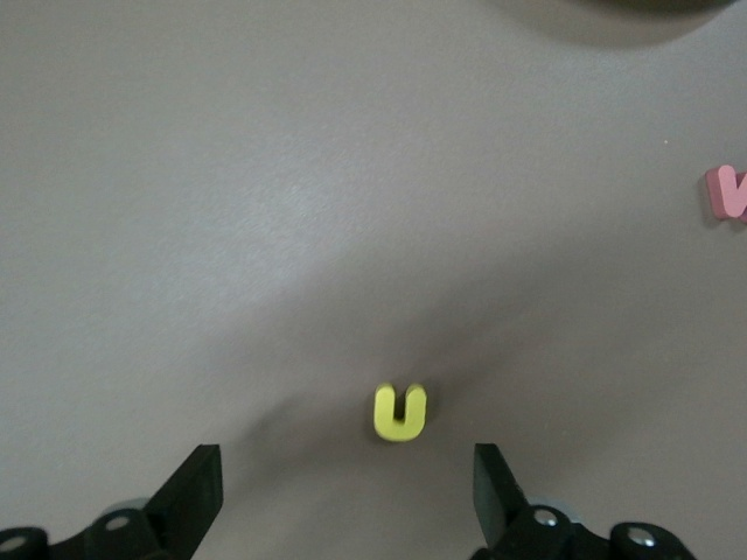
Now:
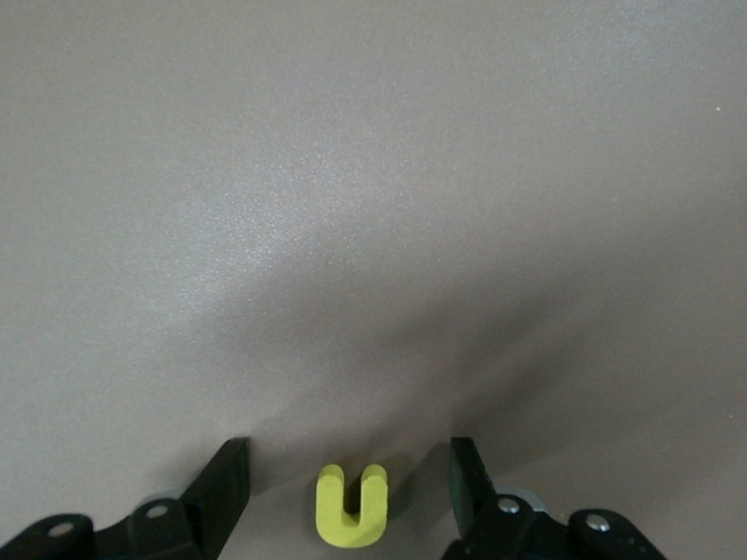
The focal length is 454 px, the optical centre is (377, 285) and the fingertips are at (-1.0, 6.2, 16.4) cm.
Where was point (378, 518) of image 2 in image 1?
[418, 420]
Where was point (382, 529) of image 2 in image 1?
[421, 427]
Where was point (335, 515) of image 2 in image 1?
[388, 416]
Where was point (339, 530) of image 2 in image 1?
[390, 427]
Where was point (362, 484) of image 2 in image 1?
[407, 397]
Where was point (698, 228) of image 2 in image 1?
[650, 225]
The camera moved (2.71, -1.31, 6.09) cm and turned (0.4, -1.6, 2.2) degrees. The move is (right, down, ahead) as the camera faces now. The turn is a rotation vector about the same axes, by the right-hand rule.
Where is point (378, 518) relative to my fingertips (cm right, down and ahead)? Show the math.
In image 1: (418, 420)
Lens distortion: small
Corrected for the turn = (418, 420) rotated by (-0.4, 1.6, -2.2) degrees = (436, 422)
Parallax in y = 422 − 518 = -96 px
Pixels from centre = 422 − 285 = 137 px
Depth = (focal length × move down − pixels from centre × move ahead) ÷ parallax = (454 × (-1.31) − 137 × 6.09) ÷ (-96) = (-594.74 − 834.33) ÷ (-96) = -1429.07 ÷ (-96) = 14.9 cm
Right of the camera = (x − centre x) × depth ÷ focal length = (378 − 377) × 14.9 ÷ 454 = 0.0 cm
Down from the camera = (y − centre y) × depth ÷ focal length = (518 − 285) × 14.9 ÷ 454 = 7.6 cm
From the fingertips = (right, down, depth) − fingertips = (0.0, 7.6, 14.9) − (-1.0, 6.2, 16.4) = (1.0, 1.4, -1.5) cm
Between the fingers? maybe
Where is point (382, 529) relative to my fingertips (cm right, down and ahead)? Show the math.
In image 1: (421, 427)
Lens distortion: small
Corrected for the turn = (421, 427) rotated by (-0.4, 1.6, -2.2) degrees = (439, 429)
Parallax in y = 429 − 529 = -100 px
Pixels from centre = 429 − 285 = 144 px
Depth = (focal length × move down − pixels from centre × move ahead) ÷ parallax = (454 × (-1.31) − 144 × 6.09) ÷ (-100) = (-594.74 − 876.96) ÷ (-100) = -1471.7 ÷ (-100) = 14.7 cm
Right of the camera = (x − centre x) × depth ÷ focal length = (382 − 377) × 14.7 ÷ 454 = 0.2 cm
Down from the camera = (y − centre y) × depth ÷ focal length = (529 − 285) × 14.7 ÷ 454 = 7.9 cm
From the fingertips = (right, down, depth) − fingertips = (0.2, 7.9, 14.7) − (-1.0, 6.2, 16.4) = (1.2, 1.7, -1.7) cm
Between the fingers? maybe
